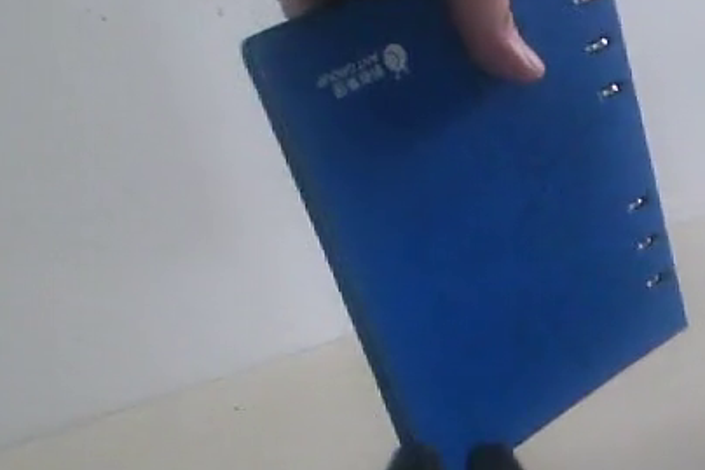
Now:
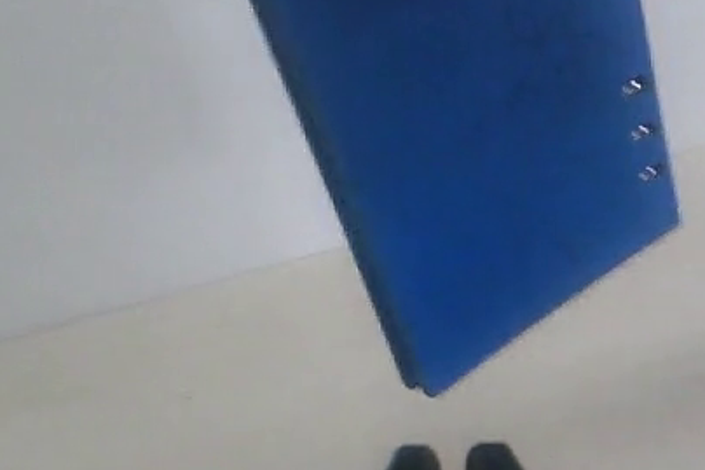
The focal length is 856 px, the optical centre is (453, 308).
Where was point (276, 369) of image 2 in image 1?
[294, 456]
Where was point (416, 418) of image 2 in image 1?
out of view
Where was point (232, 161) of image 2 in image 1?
[249, 258]
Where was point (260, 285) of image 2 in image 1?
[276, 371]
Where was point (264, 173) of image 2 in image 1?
[278, 267]
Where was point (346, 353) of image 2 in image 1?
[360, 438]
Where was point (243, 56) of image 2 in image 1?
[258, 163]
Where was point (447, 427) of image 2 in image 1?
out of view
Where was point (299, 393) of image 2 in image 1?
out of view
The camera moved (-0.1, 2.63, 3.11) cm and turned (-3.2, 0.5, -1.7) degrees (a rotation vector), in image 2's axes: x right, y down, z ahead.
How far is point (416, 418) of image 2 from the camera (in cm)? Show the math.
Same point in image 1: out of view, so can't triangulate
Depth ≈ 54.2 cm
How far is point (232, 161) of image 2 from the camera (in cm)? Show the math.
Same point in image 1: (249, 258)
Lens distortion: small
Corrected for the turn = (249, 258) rotated by (3.2, -0.5, 1.7) degrees = (242, 203)
Disparity in y = 203 − 161 = 42 px
Pixels from centre = 203 − 308 = -105 px
Depth = (focal length × move down − pixels from centre × move ahead) / disparity = (856 × 2.63 − (-105) × 3.11) / 42 = (2251.28 − (-326.55)) / 42 = 2577.83 / 42 = 61.4 cm
